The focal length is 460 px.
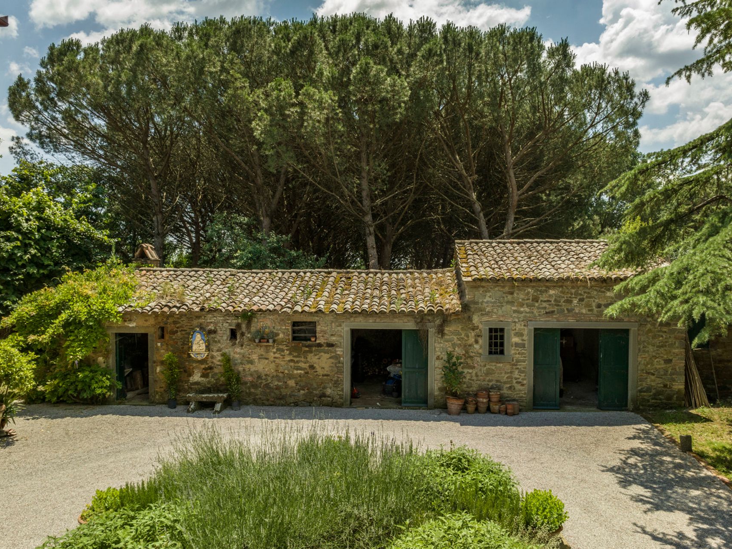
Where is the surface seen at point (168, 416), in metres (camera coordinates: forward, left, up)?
(11.35, 4.80, -3.47)

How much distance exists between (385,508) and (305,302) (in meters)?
7.01

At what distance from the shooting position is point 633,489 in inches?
283

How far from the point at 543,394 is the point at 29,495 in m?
10.8

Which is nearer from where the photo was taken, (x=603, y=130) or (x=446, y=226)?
(x=603, y=130)

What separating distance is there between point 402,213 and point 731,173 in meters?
13.4

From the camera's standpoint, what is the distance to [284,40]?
17808mm

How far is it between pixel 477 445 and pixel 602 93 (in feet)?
47.2

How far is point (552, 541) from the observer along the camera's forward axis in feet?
17.5

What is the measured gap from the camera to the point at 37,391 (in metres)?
12.5

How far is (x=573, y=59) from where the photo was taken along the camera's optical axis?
16.3 m

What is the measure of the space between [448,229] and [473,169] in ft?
17.6

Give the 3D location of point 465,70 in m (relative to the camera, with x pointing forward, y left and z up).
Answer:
(16.63, -3.67, 7.49)

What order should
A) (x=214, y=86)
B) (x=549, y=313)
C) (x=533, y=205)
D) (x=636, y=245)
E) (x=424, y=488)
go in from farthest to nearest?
(x=533, y=205), (x=214, y=86), (x=549, y=313), (x=636, y=245), (x=424, y=488)

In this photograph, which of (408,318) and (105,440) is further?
(408,318)

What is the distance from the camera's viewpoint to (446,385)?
11.5 metres

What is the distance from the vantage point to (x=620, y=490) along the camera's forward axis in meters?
7.16

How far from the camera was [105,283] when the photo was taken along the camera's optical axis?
12384 mm

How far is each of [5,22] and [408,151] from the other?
661 inches

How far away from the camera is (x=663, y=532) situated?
19.5 feet

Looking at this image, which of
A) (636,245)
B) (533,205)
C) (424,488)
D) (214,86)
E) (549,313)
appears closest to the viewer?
(424,488)

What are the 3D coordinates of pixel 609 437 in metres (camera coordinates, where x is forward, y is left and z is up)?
(9.56, -5.19, -3.47)

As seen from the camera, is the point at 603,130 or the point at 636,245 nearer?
the point at 636,245
